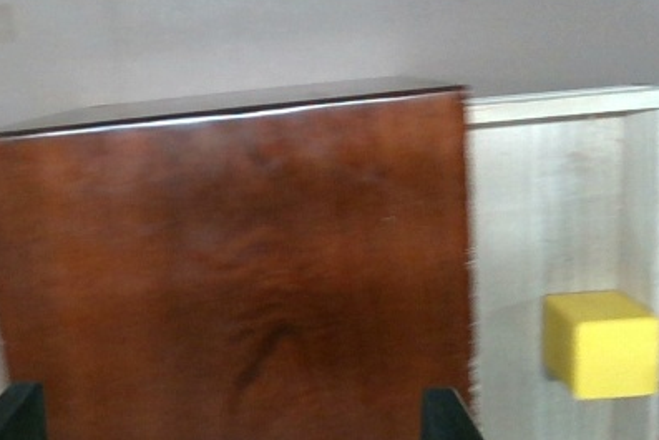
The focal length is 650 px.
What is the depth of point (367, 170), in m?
0.320
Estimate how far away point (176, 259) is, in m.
0.336
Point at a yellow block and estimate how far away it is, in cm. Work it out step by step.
Pixel: (603, 341)
Opposite edges: (602, 293), (602, 397)
Size in the image = 397 − 293 = 104 px
Actual size ≈ 6.6 cm
Distance from the camera = focal length × actual size ÷ size in the image = 650 × 6.6 ÷ 104 = 41.2 cm
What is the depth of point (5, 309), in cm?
34.8
